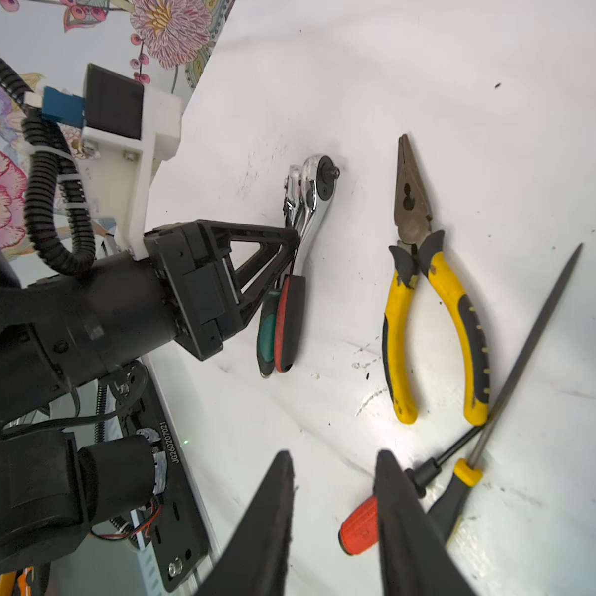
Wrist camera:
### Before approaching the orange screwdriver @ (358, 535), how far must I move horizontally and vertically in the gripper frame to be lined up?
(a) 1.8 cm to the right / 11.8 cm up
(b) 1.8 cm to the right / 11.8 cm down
b

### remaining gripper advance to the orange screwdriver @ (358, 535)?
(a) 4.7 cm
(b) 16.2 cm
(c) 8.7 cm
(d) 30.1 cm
a

